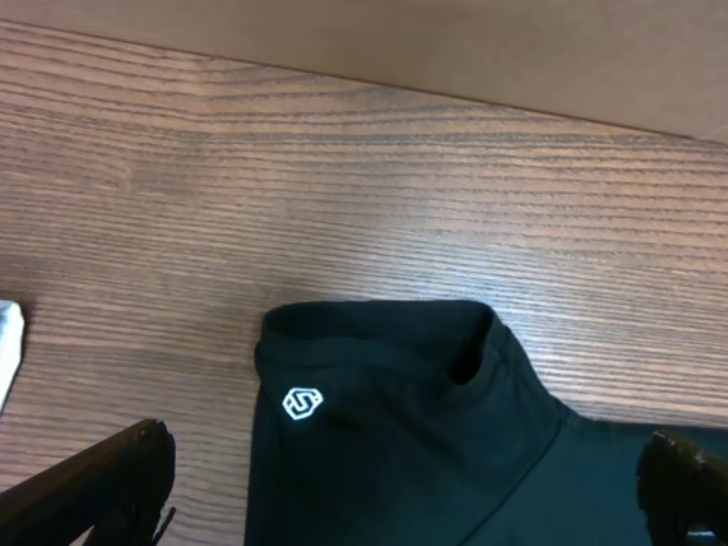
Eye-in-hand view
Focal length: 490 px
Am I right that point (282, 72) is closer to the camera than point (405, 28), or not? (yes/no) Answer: No.
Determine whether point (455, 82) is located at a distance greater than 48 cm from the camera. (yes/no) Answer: No.
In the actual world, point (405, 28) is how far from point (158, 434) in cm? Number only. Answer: 20
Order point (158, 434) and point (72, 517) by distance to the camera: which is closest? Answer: point (72, 517)
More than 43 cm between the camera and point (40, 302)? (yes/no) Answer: No.
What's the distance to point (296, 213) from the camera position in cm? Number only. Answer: 27
